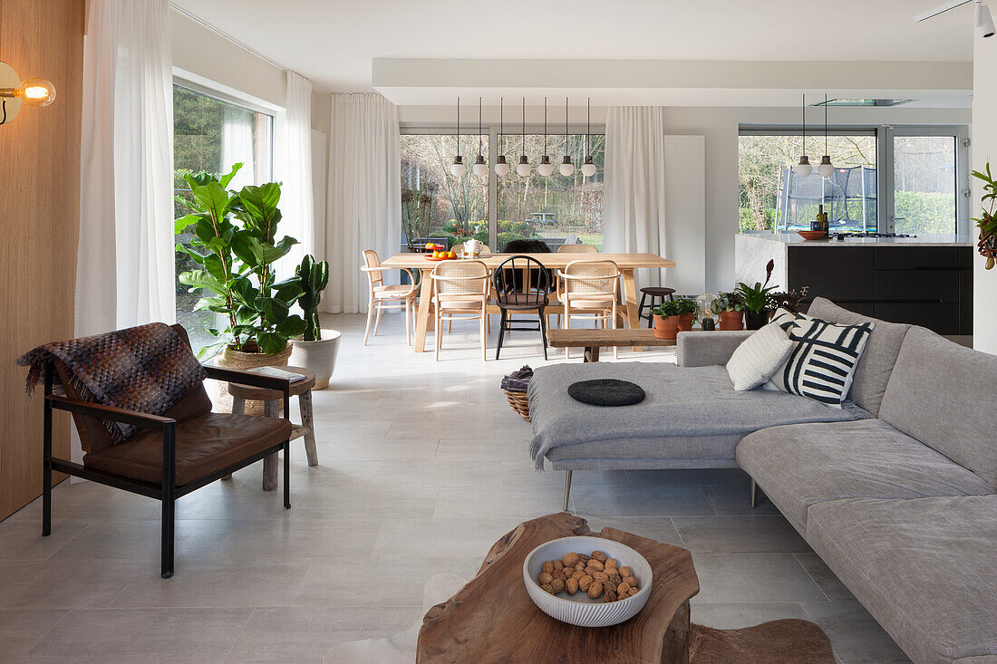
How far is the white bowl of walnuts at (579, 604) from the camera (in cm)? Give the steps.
Edge pixels: (523, 581), (653, 582)
Physical span: about 28.9 cm
Span in pixels = sqrt((653 - 523)^2 + (582 - 581)^2) = 130 px
Focal length: about 780 px
Distance = focal length * physical span / span in pixels = 780 * 28.9 / 130 = 173.4 cm
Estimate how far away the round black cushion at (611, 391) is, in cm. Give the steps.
Edge pixels: (567, 392), (645, 392)
Physical span: about 33.8 cm
Span in pixels = 645 - 567 = 78 px
Distance = focal length * physical span / span in pixels = 780 * 33.8 / 78 = 338.0 cm
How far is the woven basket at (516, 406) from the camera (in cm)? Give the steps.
Edge pixels: (513, 390), (528, 421)
Physical span: about 20.0 cm
Span in pixels = sqrt((528 - 513)^2 + (421 - 390)^2) = 34 px
Distance = focal length * physical span / span in pixels = 780 * 20.0 / 34 = 458.8 cm
